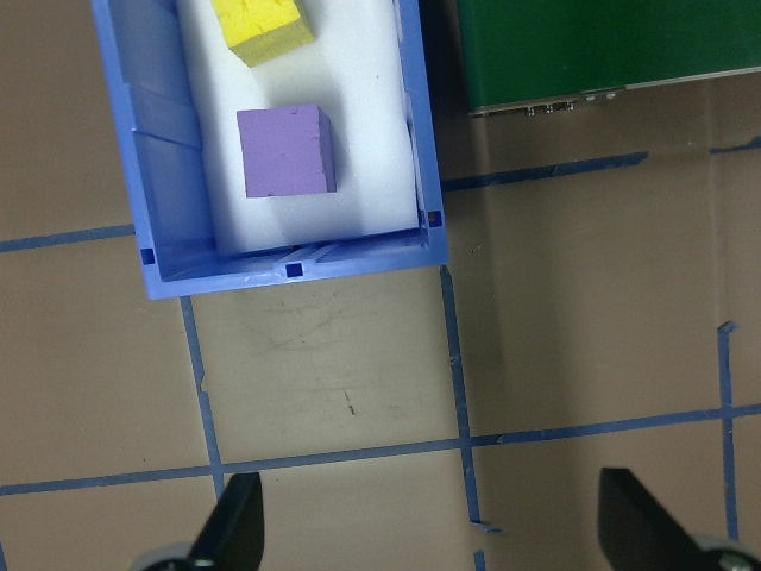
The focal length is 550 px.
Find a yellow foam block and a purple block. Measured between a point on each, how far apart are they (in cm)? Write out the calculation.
Yellow foam block: pixel (259, 29), depth ≈ 38.0 cm
Purple block: pixel (287, 143), depth ≈ 39.1 cm
Difference across the image ≈ 7.8 cm
Depth difference = 39.1 - 38.0 = 1.1 cm
Distance = √(difference across the image² + depth difference²) = √(7.8² + 1.1²) = 7.9 cm
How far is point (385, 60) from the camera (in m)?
0.44
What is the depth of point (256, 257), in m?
0.46
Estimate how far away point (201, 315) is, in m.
0.51
